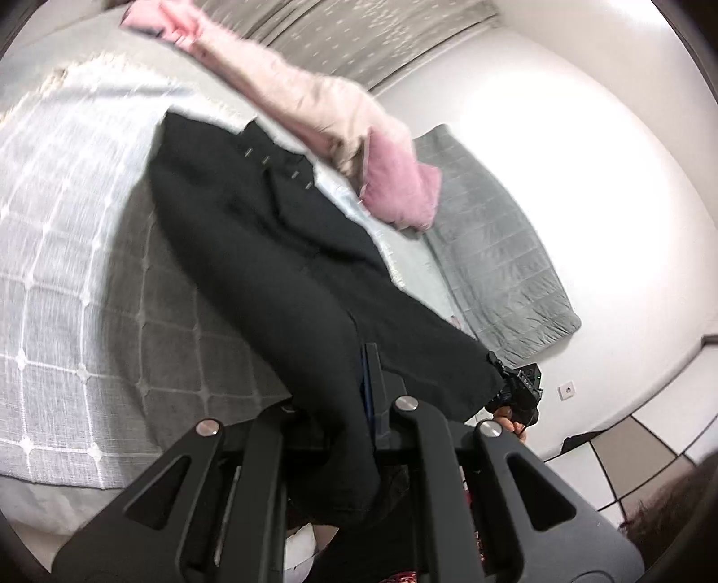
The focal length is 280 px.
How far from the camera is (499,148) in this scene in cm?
159.0

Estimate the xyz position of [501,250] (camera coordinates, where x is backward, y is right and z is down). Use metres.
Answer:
(-1.449, 0.899, -0.228)

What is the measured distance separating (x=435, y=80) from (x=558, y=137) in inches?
50.56

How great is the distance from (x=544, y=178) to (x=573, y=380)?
129.6 cm

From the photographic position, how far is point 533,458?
49mm

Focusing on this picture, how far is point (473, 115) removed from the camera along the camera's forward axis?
1.73 meters

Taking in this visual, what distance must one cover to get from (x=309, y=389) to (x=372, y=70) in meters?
2.68

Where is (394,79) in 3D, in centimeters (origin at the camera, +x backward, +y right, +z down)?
(-206.7, 42.4, -201.7)

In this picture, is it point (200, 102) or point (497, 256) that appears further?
point (497, 256)

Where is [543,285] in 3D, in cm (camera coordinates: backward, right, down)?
(-129.9, 110.5, -1.4)

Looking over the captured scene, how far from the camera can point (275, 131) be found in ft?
2.42

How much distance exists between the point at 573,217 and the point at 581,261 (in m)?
0.29

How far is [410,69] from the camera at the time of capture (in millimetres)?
1977

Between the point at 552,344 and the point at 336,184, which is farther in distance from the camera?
the point at 552,344

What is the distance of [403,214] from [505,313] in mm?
813

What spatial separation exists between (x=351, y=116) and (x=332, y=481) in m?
1.10

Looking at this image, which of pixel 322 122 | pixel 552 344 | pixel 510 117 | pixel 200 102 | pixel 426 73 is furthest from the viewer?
pixel 426 73

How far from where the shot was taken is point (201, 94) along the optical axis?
1.574 feet

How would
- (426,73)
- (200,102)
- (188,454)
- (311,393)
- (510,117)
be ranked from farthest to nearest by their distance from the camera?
(426,73)
(510,117)
(200,102)
(311,393)
(188,454)

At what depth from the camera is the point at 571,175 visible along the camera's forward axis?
50.31 inches

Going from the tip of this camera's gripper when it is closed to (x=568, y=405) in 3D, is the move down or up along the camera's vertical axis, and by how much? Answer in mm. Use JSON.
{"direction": "down", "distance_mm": 654}

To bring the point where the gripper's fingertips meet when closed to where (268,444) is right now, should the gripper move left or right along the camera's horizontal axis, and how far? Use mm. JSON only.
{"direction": "left", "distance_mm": 21}

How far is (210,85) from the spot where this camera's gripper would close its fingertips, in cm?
82.2

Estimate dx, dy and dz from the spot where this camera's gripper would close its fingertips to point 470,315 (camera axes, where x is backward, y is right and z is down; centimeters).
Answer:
(-133.0, 68.0, 11.8)

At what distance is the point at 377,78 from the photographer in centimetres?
197.6

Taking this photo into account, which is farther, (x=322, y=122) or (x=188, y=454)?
(x=322, y=122)

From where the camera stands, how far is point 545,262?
131.6cm
